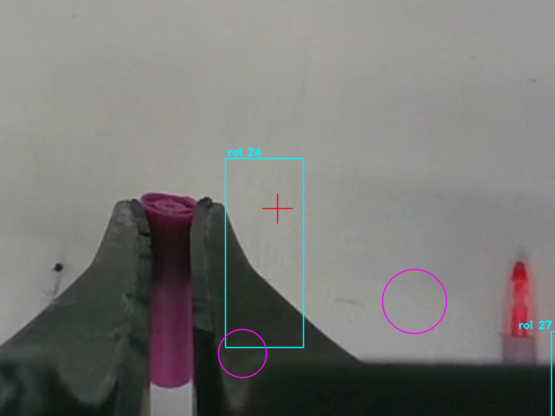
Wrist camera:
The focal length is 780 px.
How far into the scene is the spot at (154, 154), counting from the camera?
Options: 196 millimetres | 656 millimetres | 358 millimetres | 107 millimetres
358 millimetres
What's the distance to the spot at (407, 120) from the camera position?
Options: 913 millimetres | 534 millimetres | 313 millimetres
313 millimetres
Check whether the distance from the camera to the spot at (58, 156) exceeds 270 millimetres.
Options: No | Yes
Yes
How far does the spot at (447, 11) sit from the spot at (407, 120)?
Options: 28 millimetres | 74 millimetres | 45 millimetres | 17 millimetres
45 millimetres
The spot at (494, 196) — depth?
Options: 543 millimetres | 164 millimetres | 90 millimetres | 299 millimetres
299 millimetres
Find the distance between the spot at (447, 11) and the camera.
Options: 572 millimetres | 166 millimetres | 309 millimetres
309 millimetres
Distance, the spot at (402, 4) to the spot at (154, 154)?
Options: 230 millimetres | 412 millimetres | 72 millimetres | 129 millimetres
129 millimetres
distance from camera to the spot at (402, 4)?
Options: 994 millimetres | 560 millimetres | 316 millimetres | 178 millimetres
316 millimetres
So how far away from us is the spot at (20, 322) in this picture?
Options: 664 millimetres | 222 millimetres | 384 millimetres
384 millimetres
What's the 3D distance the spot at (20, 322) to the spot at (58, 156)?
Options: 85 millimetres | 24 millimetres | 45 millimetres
85 millimetres
